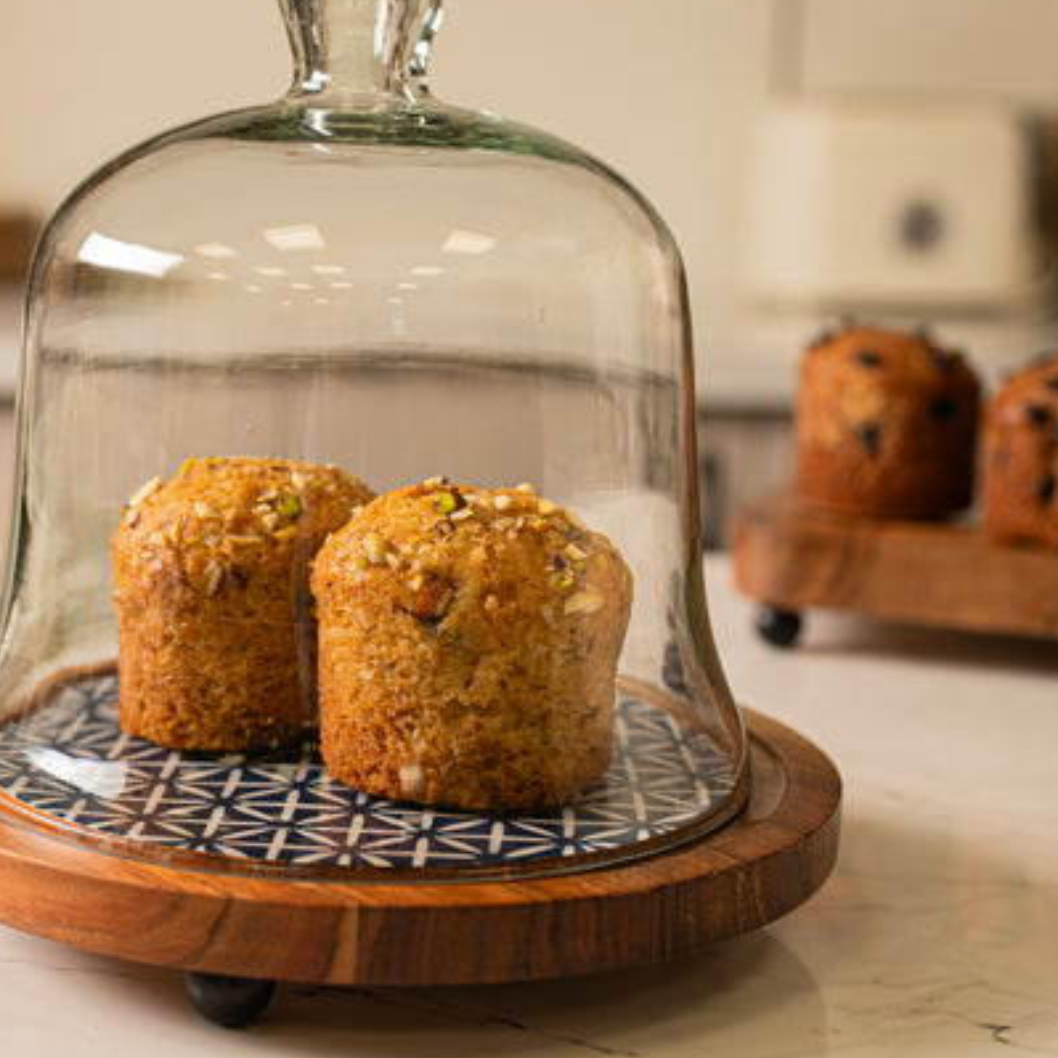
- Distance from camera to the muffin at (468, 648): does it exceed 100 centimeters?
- No.
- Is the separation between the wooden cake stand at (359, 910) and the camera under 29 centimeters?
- No.
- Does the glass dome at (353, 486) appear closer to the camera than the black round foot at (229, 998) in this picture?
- No.
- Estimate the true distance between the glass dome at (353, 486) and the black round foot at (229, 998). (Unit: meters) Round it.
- 0.18 meters.
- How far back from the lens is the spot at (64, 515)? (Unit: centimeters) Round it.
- 82 centimeters.
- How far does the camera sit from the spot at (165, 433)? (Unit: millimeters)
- 804 millimeters.
